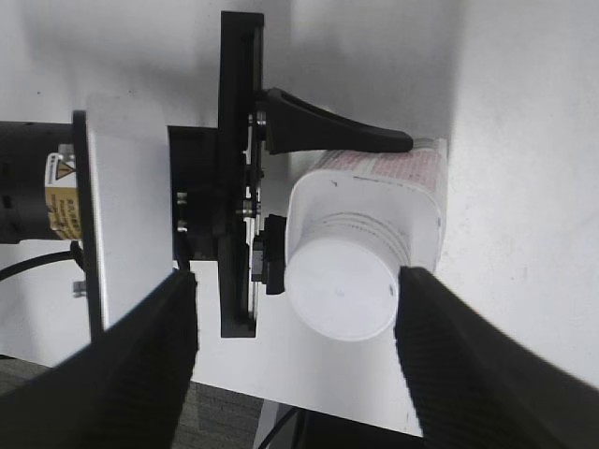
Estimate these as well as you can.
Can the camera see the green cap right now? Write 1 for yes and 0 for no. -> 0
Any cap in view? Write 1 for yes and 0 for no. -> 1
